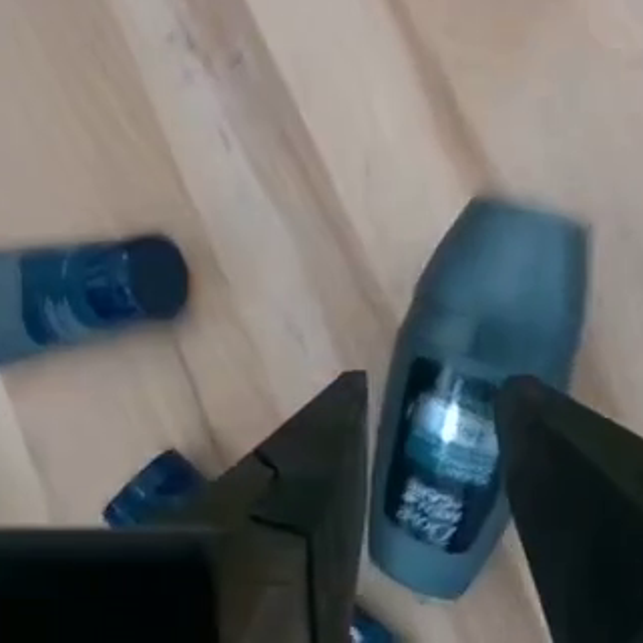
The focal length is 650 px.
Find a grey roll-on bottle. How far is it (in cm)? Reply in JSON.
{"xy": [491, 330], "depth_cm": 15.9}
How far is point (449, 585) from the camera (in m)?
0.176
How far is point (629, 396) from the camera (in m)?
0.188
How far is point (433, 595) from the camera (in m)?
0.178
